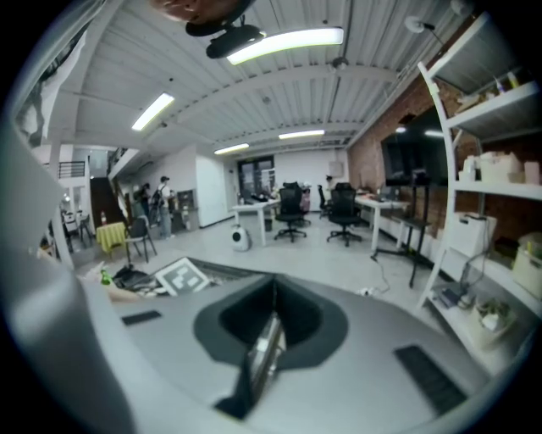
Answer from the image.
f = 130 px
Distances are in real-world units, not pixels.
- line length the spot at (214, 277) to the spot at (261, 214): 1.6 m
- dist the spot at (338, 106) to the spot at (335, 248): 3.0 m
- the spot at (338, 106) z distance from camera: 2.2 m
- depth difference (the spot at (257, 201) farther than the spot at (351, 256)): 0.9 m
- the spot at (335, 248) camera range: 1.9 m
